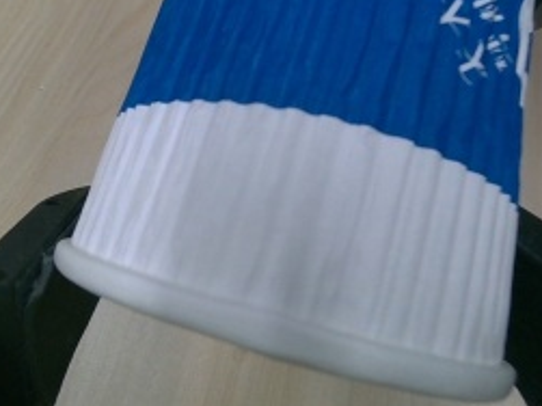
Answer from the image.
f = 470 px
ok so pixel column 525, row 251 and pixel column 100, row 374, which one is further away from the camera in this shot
pixel column 100, row 374
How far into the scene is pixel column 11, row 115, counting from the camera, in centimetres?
21.9
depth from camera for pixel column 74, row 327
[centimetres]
8.0
